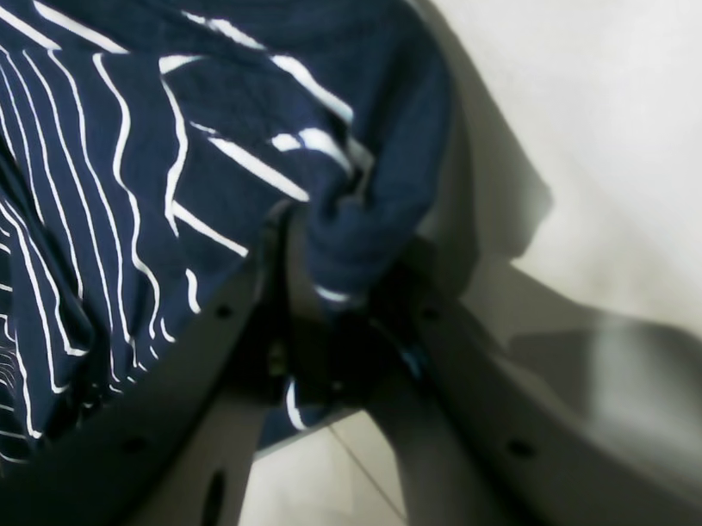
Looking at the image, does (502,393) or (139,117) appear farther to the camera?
(139,117)

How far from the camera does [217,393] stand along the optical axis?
0.07 meters

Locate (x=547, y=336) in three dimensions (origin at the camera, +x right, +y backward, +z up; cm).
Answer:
(4.2, -10.2, -1.6)

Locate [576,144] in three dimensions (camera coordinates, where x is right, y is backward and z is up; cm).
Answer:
(4.1, -8.9, 2.2)

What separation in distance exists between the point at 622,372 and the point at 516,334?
0.82 inches

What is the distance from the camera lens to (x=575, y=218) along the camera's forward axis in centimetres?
9.3

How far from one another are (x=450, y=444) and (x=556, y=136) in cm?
6.1

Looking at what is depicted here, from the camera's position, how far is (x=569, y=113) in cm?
8.8

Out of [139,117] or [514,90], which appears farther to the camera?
[139,117]

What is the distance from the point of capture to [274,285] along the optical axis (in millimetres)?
93

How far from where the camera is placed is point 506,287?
0.10 metres

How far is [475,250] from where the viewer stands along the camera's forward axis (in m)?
0.11

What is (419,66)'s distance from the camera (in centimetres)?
9.2

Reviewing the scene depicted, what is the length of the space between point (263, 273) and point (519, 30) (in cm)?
6.6

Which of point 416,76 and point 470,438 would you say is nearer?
point 470,438

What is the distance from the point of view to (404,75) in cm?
9.2

